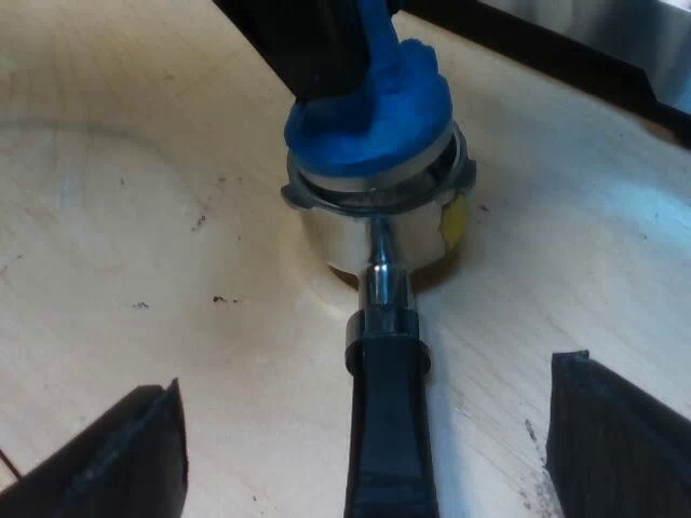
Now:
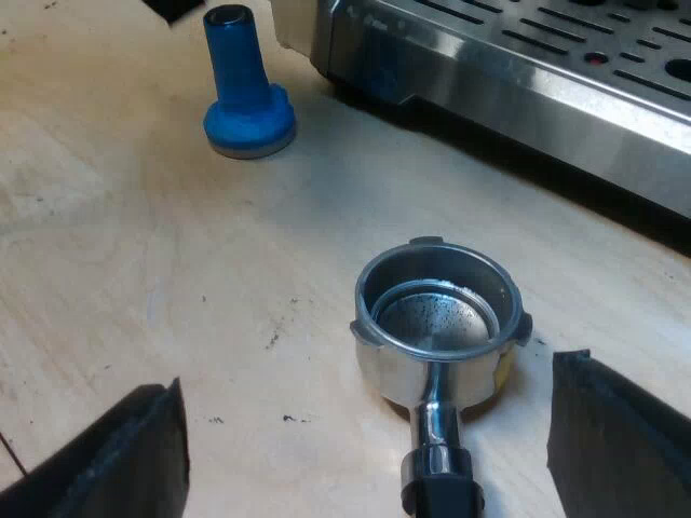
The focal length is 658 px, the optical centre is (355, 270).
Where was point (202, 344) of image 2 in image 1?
[123, 229]
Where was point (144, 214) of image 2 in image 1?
[53, 95]
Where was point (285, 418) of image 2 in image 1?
[215, 299]
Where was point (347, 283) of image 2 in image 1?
[279, 158]
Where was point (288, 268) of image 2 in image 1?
[215, 145]
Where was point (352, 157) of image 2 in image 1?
hidden
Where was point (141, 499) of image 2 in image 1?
on the gripper
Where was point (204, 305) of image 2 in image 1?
[123, 189]
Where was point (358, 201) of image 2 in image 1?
hidden
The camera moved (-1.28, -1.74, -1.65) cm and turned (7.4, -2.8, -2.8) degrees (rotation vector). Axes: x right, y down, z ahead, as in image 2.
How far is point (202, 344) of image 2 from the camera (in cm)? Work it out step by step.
In image 1: (123, 229)
Lens distortion: small
Without the rotation = (123, 229) rotated by (-7.4, 2.8, 2.8) degrees = (159, 304)
Parallax in x = 159 − 202 = -43 px
Pixels from centre = 159 − 355 = -196 px
Depth = (focal length × move right − pixels from centre × move ahead) ÷ parallax = (658 × (-1.28) − (-196) × (-1.65)) ÷ (-43) = (-842.24 − 323.4) ÷ (-43) = -1165.64 ÷ (-43) = 27.1 cm
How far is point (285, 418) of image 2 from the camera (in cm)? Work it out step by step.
In image 1: (215, 299)
Lens distortion: small
Without the rotation = (215, 299) rotated by (-7.4, 2.8, 2.8) degrees = (243, 378)
Parallax in x = 243 − 285 = -42 px
Pixels from centre = 243 − 355 = -112 px
Depth = (focal length × move right − pixels from centre × move ahead) ÷ parallax = (658 × (-1.28) − (-112) × (-1.65)) ÷ (-42) = (-842.24 − 184.8) ÷ (-42) = -1027.04 ÷ (-42) = 24.5 cm
